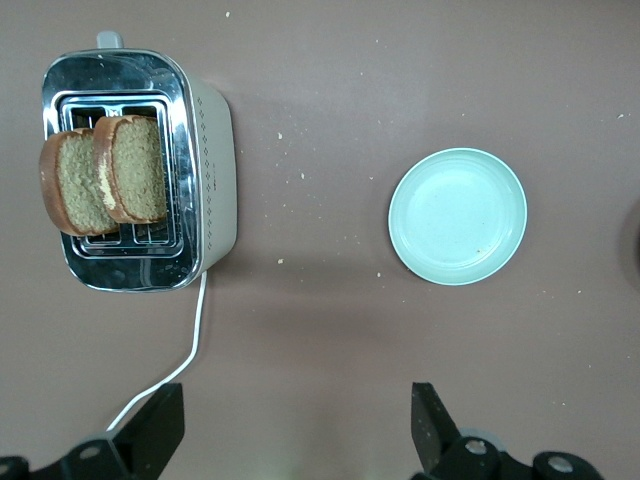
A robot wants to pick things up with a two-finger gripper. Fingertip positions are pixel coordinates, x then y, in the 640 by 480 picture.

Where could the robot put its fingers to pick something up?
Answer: [[425, 284], [438, 253]]

